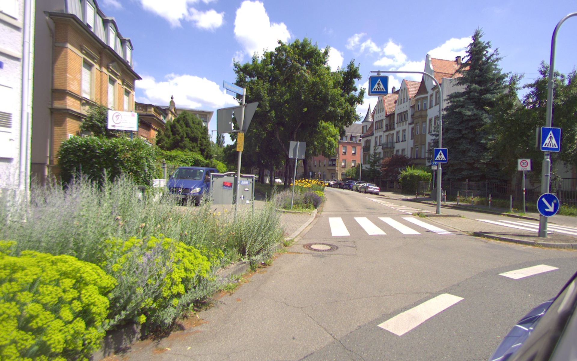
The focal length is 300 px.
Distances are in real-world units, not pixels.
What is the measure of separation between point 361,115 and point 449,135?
9277 millimetres

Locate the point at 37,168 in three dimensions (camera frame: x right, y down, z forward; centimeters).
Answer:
(-1127, -37, 1358)

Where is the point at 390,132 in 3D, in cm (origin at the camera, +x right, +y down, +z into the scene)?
(1994, -813, 5622)

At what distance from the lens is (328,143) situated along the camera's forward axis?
30.1 m

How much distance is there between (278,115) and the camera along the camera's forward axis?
70.9ft

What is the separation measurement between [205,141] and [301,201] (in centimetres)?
1677

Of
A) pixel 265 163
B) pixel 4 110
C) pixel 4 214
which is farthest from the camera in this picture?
pixel 265 163

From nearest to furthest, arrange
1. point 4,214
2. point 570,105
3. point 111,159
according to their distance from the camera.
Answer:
point 4,214 → point 111,159 → point 570,105

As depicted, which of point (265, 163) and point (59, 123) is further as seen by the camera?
point (265, 163)

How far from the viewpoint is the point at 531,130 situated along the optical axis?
18140 mm

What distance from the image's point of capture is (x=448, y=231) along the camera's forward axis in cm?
856

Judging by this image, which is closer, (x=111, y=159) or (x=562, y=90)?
(x=111, y=159)

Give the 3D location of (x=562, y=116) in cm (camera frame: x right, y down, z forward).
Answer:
(1595, -335, 1714)

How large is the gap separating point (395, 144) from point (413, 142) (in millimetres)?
8544

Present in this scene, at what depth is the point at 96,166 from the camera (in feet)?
40.2

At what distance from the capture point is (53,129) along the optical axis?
13298 mm

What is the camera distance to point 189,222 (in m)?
5.36

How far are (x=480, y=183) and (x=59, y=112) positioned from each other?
29.3m

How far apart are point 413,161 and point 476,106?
16628 mm

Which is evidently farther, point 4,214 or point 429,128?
point 429,128

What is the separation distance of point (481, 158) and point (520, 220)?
1404 cm

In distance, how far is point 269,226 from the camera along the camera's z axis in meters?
9.04

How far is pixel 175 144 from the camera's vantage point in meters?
25.7
